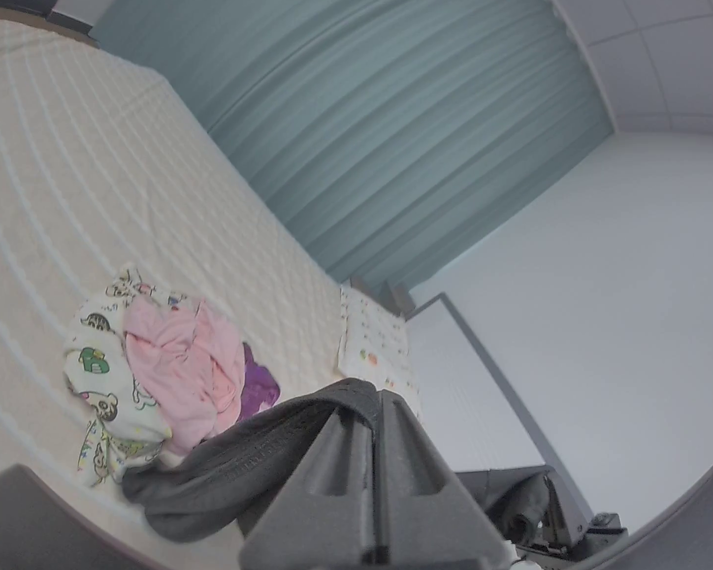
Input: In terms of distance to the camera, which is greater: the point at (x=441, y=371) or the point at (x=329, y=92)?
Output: The point at (x=329, y=92)
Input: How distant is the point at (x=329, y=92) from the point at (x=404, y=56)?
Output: About 51.1 centimetres
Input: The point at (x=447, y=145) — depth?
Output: About 140.9 centimetres
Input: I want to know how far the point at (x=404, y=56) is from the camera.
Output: About 115.9 centimetres
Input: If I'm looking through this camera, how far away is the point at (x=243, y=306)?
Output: About 65.8 centimetres
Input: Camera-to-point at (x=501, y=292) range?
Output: About 119.4 centimetres
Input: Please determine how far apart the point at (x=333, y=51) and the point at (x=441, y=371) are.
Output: About 183.0 centimetres
